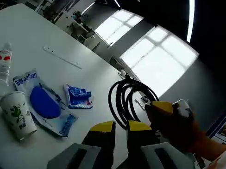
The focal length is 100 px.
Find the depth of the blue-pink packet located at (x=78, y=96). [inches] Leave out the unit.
14
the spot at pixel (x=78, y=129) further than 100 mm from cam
Yes.
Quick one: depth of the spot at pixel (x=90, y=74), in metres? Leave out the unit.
0.66
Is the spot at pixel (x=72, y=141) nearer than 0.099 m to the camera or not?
No.
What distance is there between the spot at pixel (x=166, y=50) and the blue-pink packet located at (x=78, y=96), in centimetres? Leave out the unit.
282
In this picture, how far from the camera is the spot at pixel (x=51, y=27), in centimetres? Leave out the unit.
63
